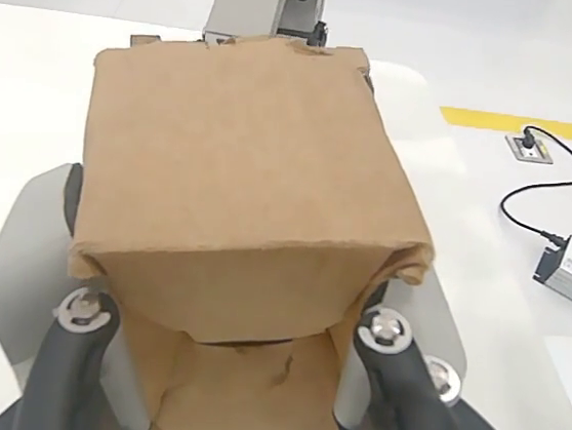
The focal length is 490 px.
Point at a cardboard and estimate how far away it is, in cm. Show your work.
Position in the image: (245, 203)
Opposite edges: (72, 248), (429, 236)
Size in pixels = sqrt((429 - 72)**2 + (248 - 236)**2) = 357 px
Actual size ~ 6.8 cm
Distance from the camera = focal length * actual size / size in pixels = 490 * 6.8 / 357 = 9.3 cm
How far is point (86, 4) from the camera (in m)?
1.847
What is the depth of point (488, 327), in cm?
33.4
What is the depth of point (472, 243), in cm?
38.8
